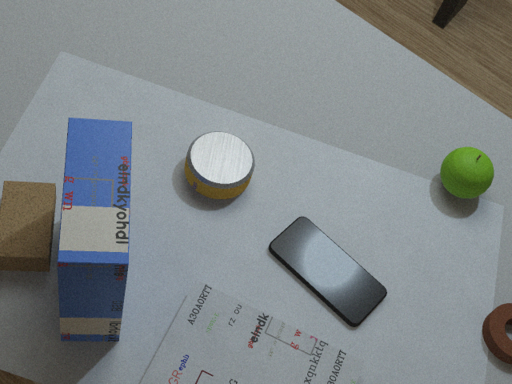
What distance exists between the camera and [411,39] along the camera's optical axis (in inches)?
80.41

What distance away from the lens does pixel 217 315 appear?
2.779 feet

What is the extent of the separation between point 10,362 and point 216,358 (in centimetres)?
21.4

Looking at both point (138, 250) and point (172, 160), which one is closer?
point (138, 250)

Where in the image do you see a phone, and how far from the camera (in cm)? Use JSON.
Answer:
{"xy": [328, 271], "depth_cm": 91.8}

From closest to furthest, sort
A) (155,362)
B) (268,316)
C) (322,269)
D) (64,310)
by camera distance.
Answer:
(64,310) → (155,362) → (268,316) → (322,269)

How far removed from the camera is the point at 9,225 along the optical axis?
84.0 centimetres

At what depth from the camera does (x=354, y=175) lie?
1.01m

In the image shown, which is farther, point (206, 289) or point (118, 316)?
point (206, 289)

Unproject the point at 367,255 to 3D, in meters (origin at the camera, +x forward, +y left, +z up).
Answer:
(0.950, -0.139, -0.079)

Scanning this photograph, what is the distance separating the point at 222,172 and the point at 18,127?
261mm

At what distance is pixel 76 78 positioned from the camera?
3.301ft

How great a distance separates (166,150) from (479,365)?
0.46 metres

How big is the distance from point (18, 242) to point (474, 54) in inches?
61.17

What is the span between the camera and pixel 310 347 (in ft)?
2.78

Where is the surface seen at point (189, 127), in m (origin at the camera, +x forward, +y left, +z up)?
(1.000, 0.087, 0.084)

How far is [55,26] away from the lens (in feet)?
3.43

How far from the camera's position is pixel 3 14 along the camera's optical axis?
1.04 meters
